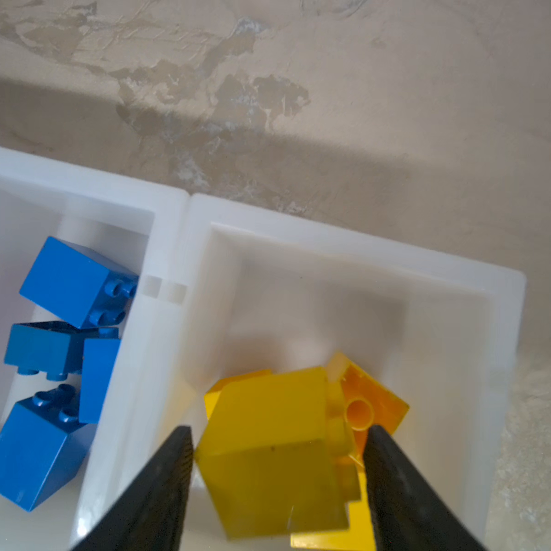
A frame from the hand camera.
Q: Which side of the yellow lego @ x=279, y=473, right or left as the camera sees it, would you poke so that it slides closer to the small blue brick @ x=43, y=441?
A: right
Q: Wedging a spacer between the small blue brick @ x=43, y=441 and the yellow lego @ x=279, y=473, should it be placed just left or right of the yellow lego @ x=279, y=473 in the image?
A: left
